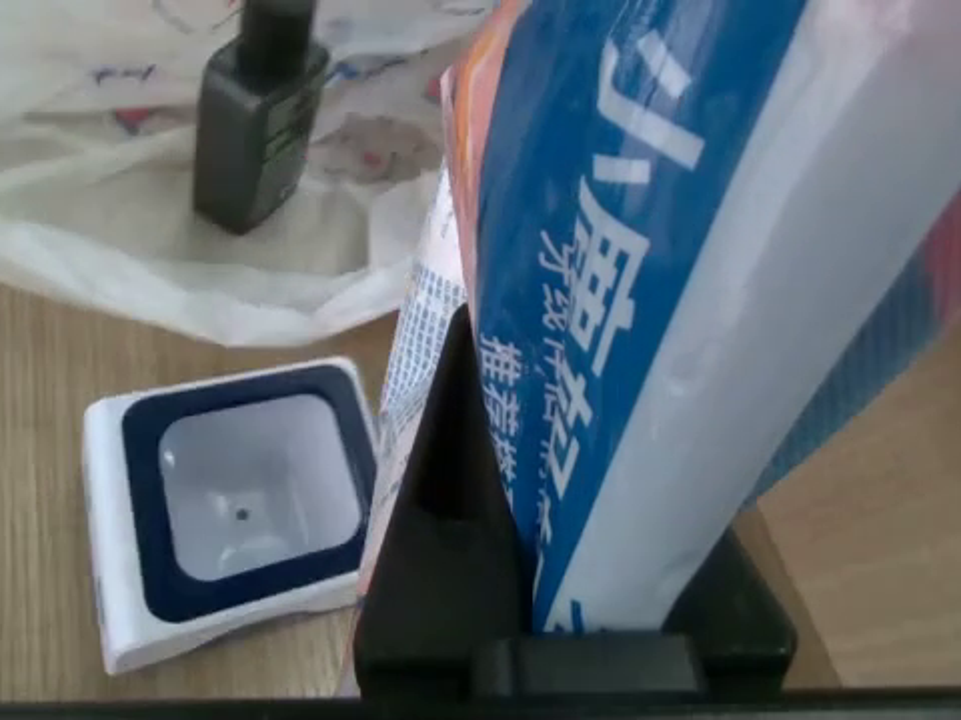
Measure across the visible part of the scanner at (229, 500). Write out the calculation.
Actual span: about 9.4 cm
Edges: (208, 381), (252, 623)
Apparent span = sqrt((252 - 208)^2 + (623 - 381)^2) = 246 px
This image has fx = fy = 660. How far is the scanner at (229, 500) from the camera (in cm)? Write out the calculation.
Distance from the camera = focal length * actual span / apparent span = 660 * 9.4 / 246 = 25.2 cm
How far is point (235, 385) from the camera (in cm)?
26.6
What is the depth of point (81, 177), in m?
0.344
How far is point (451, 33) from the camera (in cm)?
39.8
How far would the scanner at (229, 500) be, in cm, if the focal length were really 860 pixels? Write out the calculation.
Distance from the camera = focal length * actual span / apparent span = 860 * 9.4 / 246 = 32.9 cm
